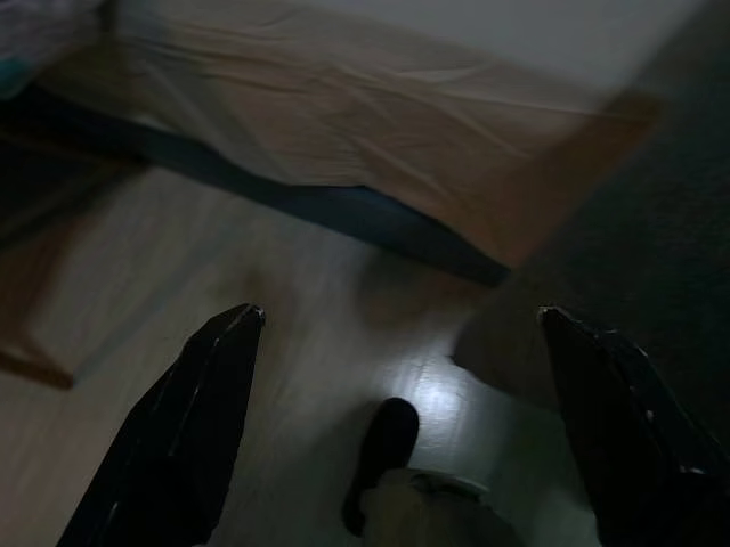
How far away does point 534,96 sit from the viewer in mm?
305

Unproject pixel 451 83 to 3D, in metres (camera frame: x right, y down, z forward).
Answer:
(0.056, -0.130, 0.320)

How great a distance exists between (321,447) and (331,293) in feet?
0.73

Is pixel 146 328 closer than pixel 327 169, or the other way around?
pixel 327 169

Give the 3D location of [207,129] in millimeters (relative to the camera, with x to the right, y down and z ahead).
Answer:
(-160, -141, 457)

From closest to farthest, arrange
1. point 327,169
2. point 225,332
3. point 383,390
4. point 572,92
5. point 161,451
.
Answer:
point 161,451 → point 225,332 → point 572,92 → point 327,169 → point 383,390

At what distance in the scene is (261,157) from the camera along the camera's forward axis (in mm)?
457

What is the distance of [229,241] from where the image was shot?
2.426 feet

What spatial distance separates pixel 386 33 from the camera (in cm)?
33.6

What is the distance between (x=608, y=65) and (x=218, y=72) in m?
0.28

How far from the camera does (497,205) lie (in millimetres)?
385

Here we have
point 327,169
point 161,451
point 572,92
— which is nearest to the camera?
point 161,451

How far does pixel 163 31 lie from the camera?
362 millimetres

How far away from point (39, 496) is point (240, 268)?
1.365 feet

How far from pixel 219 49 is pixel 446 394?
0.53 metres

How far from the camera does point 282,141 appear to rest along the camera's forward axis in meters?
0.42

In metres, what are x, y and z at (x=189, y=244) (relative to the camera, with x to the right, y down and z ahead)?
(-0.289, -0.045, 0.746)

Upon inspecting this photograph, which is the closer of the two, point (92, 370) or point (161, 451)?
point (161, 451)

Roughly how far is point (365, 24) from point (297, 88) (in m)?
0.07

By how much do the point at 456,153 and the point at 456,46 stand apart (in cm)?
7.3

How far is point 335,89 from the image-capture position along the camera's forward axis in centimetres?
33.8

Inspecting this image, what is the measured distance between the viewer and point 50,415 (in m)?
0.67

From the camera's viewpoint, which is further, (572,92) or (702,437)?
(572,92)
